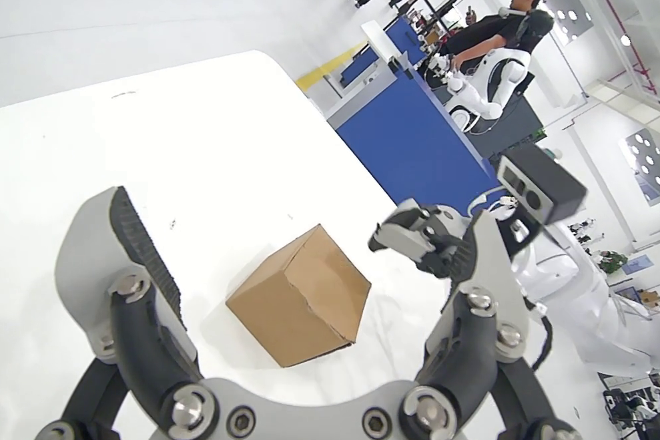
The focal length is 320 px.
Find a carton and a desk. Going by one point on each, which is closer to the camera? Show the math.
Carton: at (299, 304), depth ≈ 25.0 cm
Desk: at (26, 173), depth ≈ 21.7 cm
Comparison: 21.7 < 25.0
Closer: desk
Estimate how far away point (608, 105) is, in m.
4.715
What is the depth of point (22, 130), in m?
0.229
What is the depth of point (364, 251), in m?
0.500
